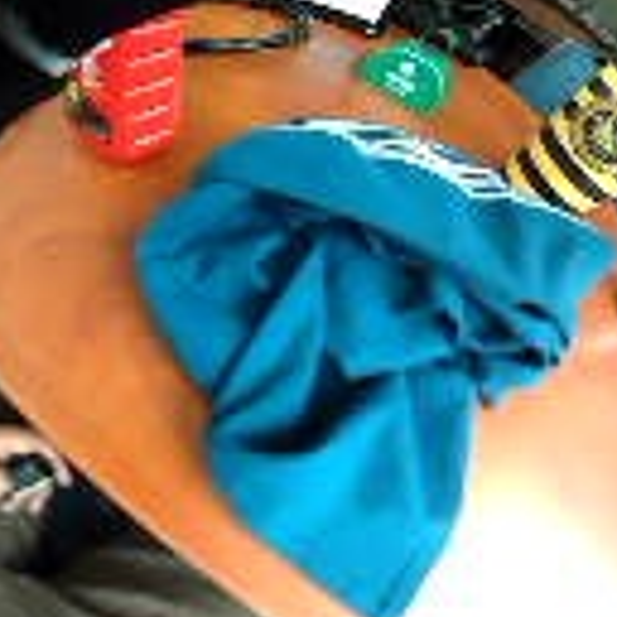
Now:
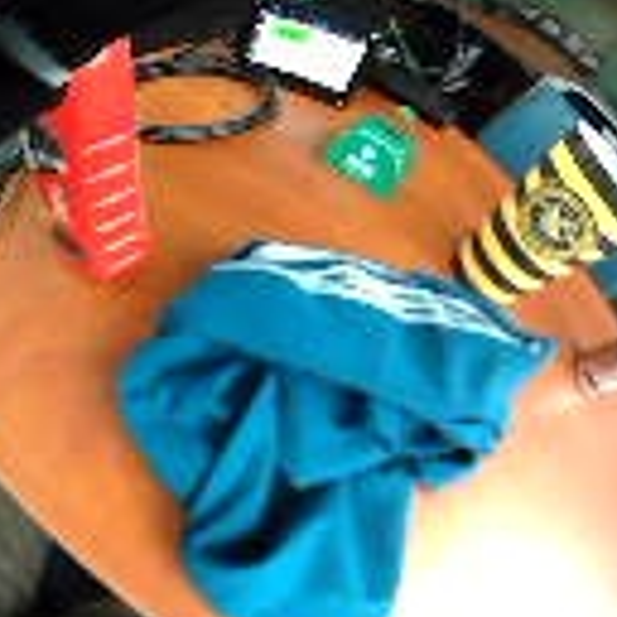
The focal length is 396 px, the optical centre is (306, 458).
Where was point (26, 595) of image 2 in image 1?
[27, 544]
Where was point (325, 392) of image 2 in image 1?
[382, 271]
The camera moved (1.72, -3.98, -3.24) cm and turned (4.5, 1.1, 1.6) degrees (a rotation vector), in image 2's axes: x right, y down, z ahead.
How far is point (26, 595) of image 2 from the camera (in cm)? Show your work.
In image 1: (27, 544)
Lens distortion: too large to triangulate
Depth by eye: about 36.4 cm
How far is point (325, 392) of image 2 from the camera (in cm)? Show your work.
In image 1: (382, 271)
Lens distortion: too large to triangulate
Depth by eye: about 21.1 cm
